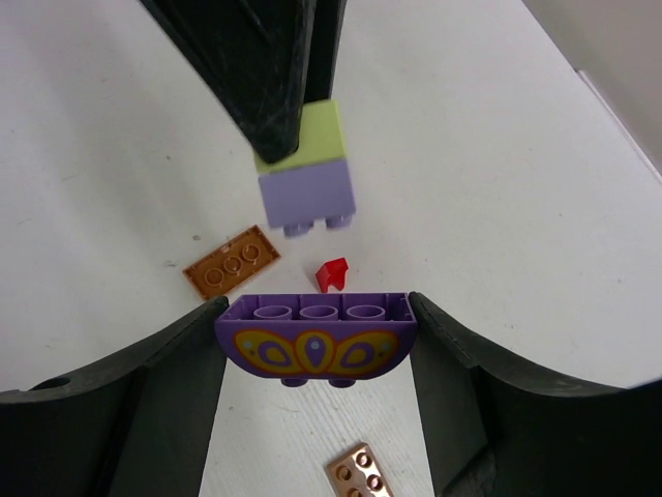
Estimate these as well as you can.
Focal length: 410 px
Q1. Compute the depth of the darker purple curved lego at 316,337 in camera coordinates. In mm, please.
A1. Looks like 125 millimetres.

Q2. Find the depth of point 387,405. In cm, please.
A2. I'd estimate 30.1 centimetres.

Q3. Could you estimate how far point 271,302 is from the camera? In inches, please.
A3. Roughly 5.7 inches from the viewpoint.

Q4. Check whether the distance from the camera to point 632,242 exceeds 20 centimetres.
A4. Yes.

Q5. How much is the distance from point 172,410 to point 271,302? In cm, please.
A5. Looks like 5.7 centimetres.

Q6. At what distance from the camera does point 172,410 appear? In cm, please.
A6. The camera is 9.3 centimetres from point 172,410.

